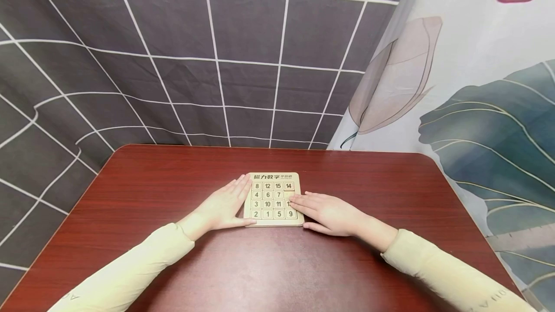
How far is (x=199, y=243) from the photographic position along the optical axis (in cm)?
45.9

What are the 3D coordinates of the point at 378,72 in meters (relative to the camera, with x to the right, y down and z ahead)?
(0.241, -0.217, 0.475)

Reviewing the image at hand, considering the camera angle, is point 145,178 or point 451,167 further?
point 451,167

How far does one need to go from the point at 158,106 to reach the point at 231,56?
0.810 feet

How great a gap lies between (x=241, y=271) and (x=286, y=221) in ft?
0.484

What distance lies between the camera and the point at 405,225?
0.470m

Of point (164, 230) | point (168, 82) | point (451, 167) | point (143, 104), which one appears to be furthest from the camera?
point (451, 167)

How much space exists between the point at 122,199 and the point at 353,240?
1.879 ft

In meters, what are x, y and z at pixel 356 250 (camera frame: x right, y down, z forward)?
(0.186, 0.241, 0.465)

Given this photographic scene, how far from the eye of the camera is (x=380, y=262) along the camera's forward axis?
17.69 inches

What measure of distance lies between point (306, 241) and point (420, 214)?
0.295 meters

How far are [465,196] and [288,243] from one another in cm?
50.4

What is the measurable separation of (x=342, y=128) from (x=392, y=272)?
15.87 inches

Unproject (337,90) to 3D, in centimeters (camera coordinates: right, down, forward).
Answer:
(14.5, -16.8, 46.9)

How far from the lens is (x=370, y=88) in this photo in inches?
19.94

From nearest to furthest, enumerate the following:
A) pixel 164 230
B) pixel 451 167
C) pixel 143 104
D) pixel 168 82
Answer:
pixel 164 230 → pixel 168 82 → pixel 143 104 → pixel 451 167

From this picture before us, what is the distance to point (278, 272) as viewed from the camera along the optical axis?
42.4 centimetres

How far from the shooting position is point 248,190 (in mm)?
532

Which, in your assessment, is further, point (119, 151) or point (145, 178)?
point (119, 151)

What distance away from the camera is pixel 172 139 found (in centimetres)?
63.5

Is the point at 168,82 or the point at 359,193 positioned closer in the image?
the point at 168,82

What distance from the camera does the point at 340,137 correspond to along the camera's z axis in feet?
2.031

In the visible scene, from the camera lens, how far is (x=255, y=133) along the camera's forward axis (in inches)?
23.44
